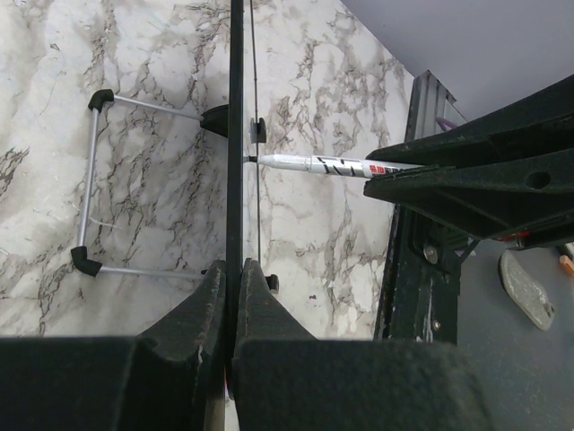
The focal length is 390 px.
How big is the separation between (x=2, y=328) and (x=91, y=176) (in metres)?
0.124

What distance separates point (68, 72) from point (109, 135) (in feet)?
0.206

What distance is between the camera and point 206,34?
0.434 meters

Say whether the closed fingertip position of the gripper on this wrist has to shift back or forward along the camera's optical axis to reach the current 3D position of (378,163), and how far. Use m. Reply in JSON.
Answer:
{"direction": "forward", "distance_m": 0.072}

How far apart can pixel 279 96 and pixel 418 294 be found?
0.303m

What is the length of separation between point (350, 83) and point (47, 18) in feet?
1.332

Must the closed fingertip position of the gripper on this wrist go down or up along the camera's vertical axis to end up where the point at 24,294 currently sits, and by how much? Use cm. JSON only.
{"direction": "down", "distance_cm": 3.1}

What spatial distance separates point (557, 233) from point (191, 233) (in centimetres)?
25.6

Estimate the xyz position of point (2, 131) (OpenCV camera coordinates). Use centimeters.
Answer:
(-20.6, -6.1, 26.4)

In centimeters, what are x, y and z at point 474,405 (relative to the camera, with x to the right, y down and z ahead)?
(1.5, 1.6, 3.3)

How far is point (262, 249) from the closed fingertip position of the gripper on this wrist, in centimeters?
23.1

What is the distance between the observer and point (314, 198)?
45.1 cm

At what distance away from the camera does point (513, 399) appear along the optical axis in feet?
1.861

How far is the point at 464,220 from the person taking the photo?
23.3 cm

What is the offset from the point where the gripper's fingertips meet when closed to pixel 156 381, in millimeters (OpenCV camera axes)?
(6, -3, -109)

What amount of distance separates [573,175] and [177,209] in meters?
0.270

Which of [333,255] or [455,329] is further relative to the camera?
[455,329]

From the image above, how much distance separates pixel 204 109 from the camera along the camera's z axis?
393mm

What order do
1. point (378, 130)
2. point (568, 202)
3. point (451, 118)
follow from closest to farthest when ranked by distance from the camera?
point (568, 202) → point (378, 130) → point (451, 118)

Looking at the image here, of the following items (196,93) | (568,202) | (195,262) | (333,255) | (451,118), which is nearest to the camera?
(568,202)

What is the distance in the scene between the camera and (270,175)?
0.420 meters

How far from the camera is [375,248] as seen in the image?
490mm

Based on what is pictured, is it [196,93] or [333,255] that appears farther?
[333,255]

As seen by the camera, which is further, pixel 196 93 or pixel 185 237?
pixel 196 93

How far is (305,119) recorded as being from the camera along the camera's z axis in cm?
49.3

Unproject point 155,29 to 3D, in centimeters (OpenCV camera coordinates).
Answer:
(-13.5, -19.1, 38.9)

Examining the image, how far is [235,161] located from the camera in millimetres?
143
